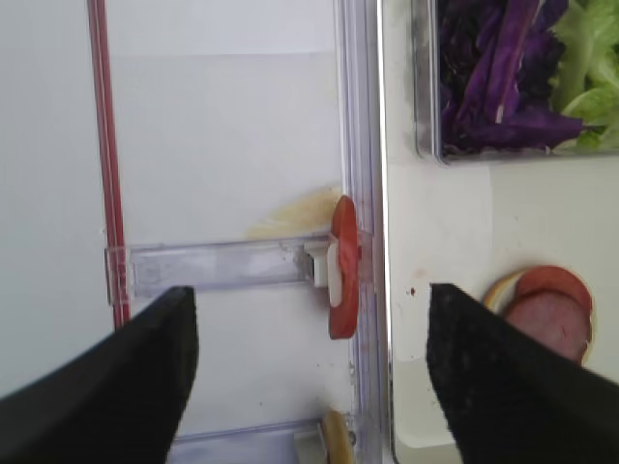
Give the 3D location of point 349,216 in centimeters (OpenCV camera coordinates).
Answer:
(2.5, 0.4, 30.3)

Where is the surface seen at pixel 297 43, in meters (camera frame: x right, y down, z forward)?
(-0.009, -0.116, 0.329)

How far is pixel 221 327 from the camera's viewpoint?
341 millimetres

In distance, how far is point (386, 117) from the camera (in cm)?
34.1

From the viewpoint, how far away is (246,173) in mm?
332

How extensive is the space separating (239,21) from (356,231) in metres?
0.16

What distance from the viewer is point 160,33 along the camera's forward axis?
317 mm

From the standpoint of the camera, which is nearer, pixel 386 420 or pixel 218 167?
pixel 218 167

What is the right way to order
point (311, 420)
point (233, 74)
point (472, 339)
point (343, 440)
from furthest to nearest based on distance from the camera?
point (311, 420) → point (233, 74) → point (343, 440) → point (472, 339)

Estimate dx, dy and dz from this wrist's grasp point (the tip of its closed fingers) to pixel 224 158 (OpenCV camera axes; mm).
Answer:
(-61, -64, 208)

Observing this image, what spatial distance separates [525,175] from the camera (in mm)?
357

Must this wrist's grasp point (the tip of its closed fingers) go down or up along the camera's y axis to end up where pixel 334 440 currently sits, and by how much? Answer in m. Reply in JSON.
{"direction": "down", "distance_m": 0.118}

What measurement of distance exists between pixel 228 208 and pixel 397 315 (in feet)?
0.49

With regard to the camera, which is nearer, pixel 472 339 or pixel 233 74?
pixel 472 339

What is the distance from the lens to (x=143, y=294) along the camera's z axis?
331 millimetres

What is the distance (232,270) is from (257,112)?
113 millimetres

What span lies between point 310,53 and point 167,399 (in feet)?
0.91

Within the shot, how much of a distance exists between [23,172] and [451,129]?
0.931ft

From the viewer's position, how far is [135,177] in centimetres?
32.3

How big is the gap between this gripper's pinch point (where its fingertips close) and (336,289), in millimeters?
176

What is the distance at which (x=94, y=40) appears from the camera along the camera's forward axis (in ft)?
1.02

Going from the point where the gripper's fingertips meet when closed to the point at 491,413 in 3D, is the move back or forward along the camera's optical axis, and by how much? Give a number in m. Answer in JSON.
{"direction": "back", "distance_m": 0.037}

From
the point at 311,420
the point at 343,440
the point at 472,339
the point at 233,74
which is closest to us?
the point at 472,339

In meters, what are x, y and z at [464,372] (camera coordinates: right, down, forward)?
(0.031, 0.033, 0.097)

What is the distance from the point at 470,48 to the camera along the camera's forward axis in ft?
1.05

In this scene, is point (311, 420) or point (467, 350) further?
point (311, 420)

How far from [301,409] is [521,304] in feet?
0.58
